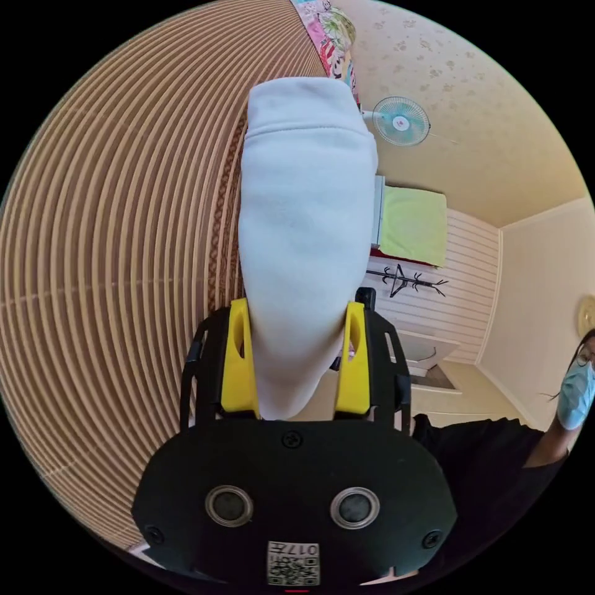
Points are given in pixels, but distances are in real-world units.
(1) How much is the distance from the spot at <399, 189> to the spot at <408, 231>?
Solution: 603 mm
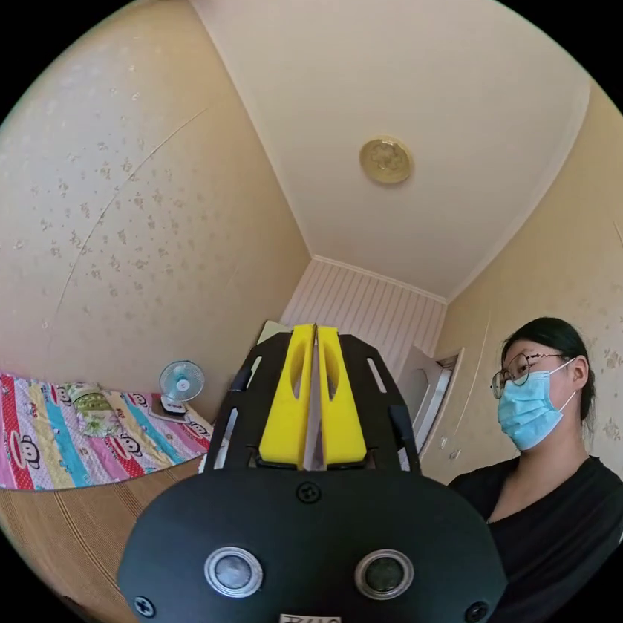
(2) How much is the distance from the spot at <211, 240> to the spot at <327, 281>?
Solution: 2040 mm
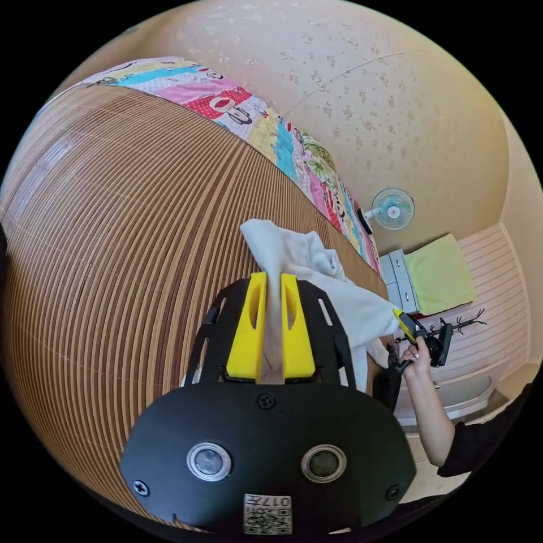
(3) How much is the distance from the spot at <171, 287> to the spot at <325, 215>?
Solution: 640 mm
